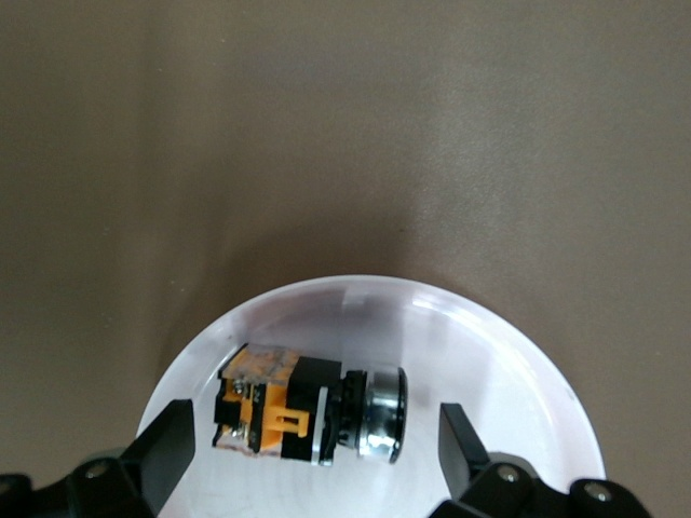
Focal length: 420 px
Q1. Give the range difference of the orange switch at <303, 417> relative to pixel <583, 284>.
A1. -0.024 meters

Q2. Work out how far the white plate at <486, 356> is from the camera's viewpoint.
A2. 0.165 meters

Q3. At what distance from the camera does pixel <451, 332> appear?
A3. 0.162 meters

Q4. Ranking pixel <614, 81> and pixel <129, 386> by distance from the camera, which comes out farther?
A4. pixel <129, 386>

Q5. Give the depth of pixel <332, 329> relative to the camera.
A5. 0.167 meters

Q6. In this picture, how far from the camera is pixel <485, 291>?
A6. 0.171 meters

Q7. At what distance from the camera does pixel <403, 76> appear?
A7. 0.163 meters

